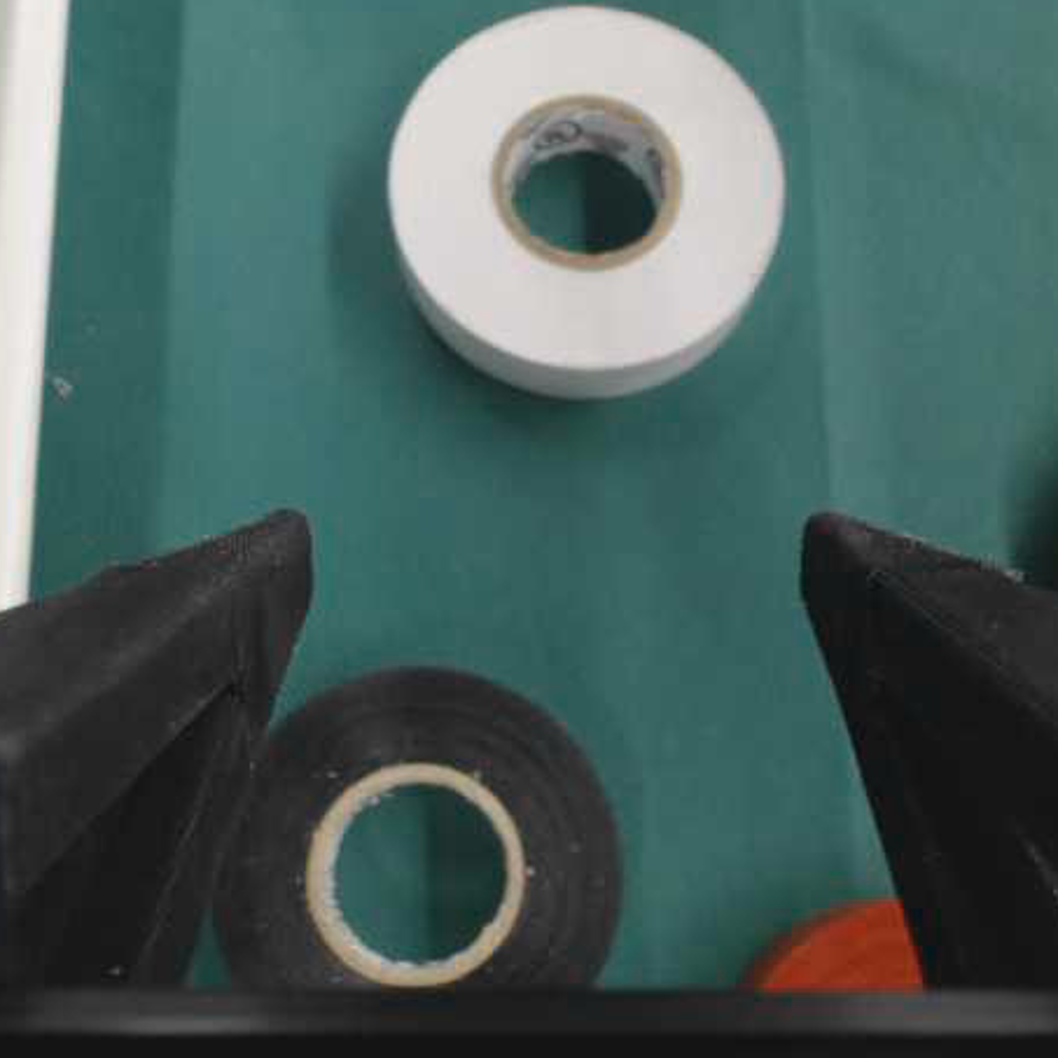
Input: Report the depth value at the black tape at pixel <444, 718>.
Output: It's roughly 25.9 cm from the lens.
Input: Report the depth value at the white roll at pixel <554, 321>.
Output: It's roughly 27.7 cm from the lens.
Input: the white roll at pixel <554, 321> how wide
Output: About 7.4 cm across.
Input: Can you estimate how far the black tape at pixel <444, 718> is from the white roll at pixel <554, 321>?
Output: Looks like 7.6 cm.
